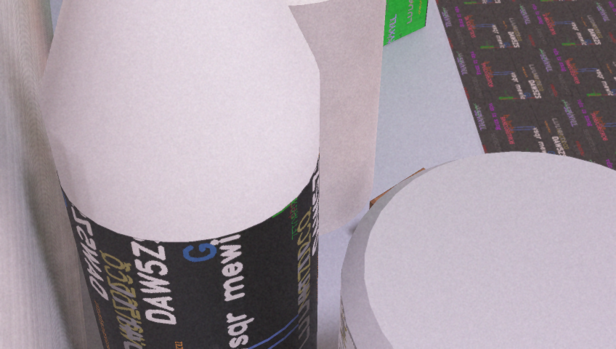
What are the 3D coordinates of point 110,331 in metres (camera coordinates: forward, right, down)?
(0.196, -0.044, 0.035)

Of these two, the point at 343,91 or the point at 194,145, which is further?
the point at 343,91

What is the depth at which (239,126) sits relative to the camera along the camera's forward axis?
15.3 cm

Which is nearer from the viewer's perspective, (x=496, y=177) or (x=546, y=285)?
(x=546, y=285)

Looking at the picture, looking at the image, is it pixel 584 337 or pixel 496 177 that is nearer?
pixel 584 337

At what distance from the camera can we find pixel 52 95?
6.28 inches

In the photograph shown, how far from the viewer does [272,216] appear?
0.169m

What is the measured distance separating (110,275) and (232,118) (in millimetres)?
48

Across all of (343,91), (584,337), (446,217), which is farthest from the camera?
(343,91)

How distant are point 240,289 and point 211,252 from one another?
0.55 inches

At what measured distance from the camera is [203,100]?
0.489 feet

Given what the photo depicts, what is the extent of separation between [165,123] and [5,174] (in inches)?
1.53

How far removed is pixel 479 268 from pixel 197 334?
0.064 metres

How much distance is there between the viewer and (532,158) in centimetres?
17.5

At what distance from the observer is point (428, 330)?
14.4 centimetres

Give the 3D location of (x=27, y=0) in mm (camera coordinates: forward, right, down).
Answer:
(292, -95, -59)

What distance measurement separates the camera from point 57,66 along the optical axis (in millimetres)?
157

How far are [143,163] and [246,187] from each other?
0.065 feet

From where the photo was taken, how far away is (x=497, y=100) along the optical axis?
73.22 inches

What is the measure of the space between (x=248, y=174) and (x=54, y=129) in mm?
37

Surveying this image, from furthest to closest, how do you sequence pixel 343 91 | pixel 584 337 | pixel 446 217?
pixel 343 91
pixel 446 217
pixel 584 337

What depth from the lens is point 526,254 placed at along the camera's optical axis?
156 mm

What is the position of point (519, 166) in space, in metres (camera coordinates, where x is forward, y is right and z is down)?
(0.174, 0.042, -0.002)
